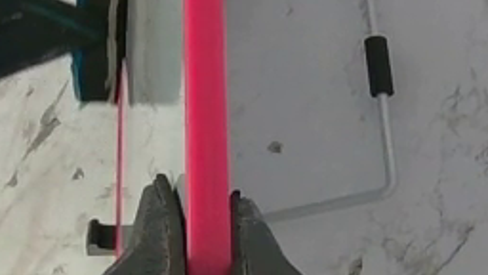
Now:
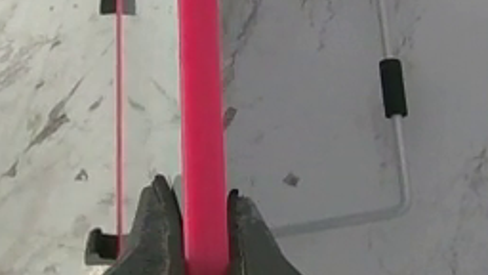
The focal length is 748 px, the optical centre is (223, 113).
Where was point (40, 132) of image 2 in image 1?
[35, 139]
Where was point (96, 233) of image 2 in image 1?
[93, 224]
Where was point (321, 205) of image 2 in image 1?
[306, 167]
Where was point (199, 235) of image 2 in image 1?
on the gripper
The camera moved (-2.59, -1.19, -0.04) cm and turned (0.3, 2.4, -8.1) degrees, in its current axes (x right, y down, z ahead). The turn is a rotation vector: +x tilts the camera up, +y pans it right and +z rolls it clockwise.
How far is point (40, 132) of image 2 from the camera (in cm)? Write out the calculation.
Match in image 1: (35, 139)
Lens distortion: small
With the camera's turn undone = (35, 139) rotated by (-0.3, -2.4, 8.1) degrees = (-1, 114)
Parallax in x = -1 - 40 = -41 px
Pixels from centre = -1 - 223 = -224 px
Depth = (focal length * move right - pixels from centre * move ahead) / parallax = (748 * (-2.59) - (-224) * (-0.04)) / (-41) = (-1937.32 - 8.96) / (-41) = -1946.28 / (-41) = 47.5 cm
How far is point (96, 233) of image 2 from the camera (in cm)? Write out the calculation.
Match in image 1: (93, 224)
Lens distortion: small
With the camera's turn undone = (93, 224) rotated by (-0.3, -2.4, 8.1) degrees = (46, 207)
Parallax in x = 46 - 96 = -50 px
Pixels from centre = 46 - 223 = -177 px
Depth = (focal length * move right - pixels from centre * move ahead) / parallax = (748 * (-2.59) - (-177) * (-0.04)) / (-50) = (-1937.32 - 7.08) / (-50) = -1944.4 / (-50) = 38.9 cm
